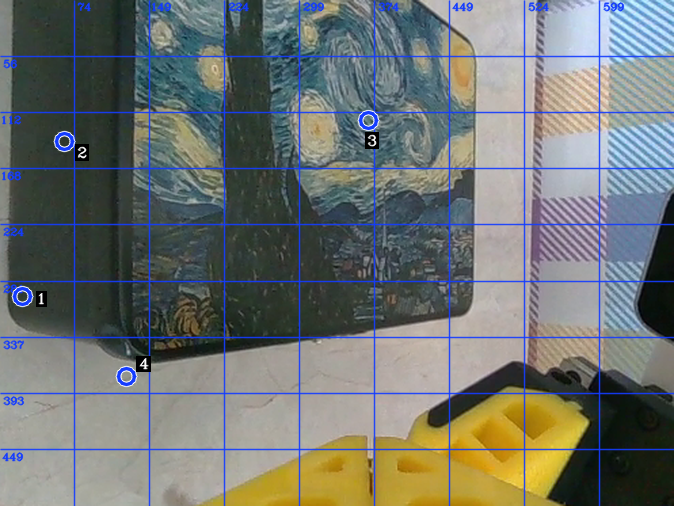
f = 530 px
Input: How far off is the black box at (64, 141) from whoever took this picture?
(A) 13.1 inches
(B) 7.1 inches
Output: B
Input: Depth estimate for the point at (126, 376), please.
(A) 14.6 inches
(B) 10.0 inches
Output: B
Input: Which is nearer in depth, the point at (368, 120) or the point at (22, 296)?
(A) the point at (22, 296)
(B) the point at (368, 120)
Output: A
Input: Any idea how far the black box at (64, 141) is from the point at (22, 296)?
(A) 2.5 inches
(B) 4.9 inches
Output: A
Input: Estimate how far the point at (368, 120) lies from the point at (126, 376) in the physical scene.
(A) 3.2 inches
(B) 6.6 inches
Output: B
